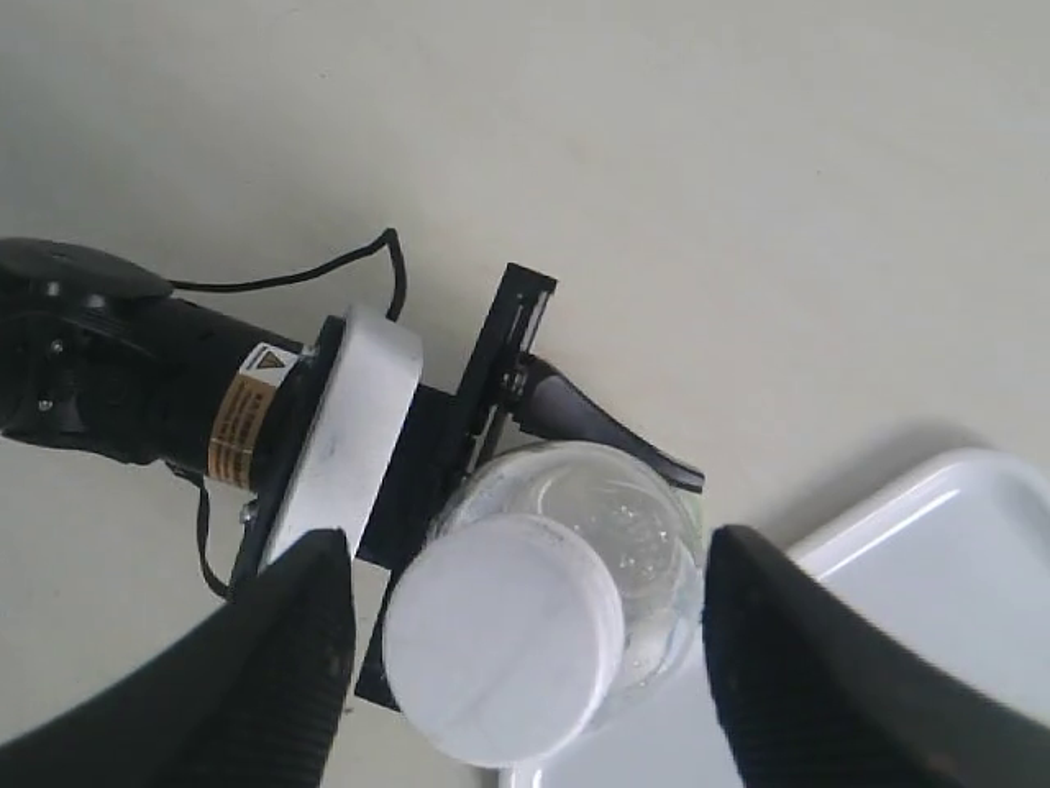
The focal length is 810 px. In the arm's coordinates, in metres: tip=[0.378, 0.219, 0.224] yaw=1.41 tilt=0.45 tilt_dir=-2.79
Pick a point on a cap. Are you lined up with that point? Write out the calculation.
Cap: pixel (501, 641)
Where the gripper would land: (547, 572)
Error right in the picture ≈ -0.007 m
Error up in the picture ≈ -0.011 m
Picture right, in the arm's axes = (cos(yaw), sin(yaw)) = (cos(1.41), sin(1.41)) = (0.160, 0.987)
Picture up, in the arm's axes = (-sin(yaw), cos(yaw)) = (-0.987, 0.160)
Move = error right × picture right + error up × picture up = -0.007 × (0.160, 0.987) + (-0.011) × (-0.987, 0.160) = (0.010, -0.009) m
New position = tip + move = (0.378, 0.219) + (0.010, -0.009) = (0.388, 0.210) m
Distance to move = √(0.010² + (-0.009)²) = 0.013 m
Lined up (within 0.02 m)? 0.013 < 0.02, so yes
